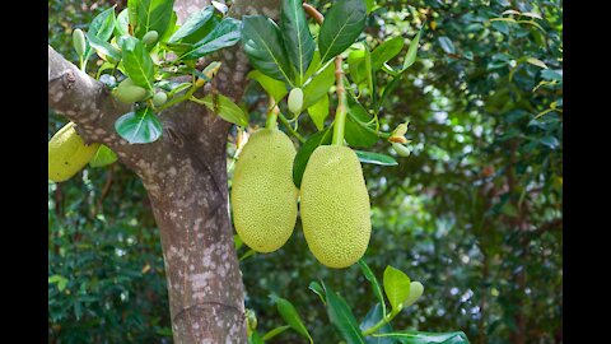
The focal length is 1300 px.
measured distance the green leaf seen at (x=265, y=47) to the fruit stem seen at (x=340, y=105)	0.27m
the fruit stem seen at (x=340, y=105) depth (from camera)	3.08m
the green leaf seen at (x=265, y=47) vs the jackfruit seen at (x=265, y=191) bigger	The jackfruit
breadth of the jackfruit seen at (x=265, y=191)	0.15m
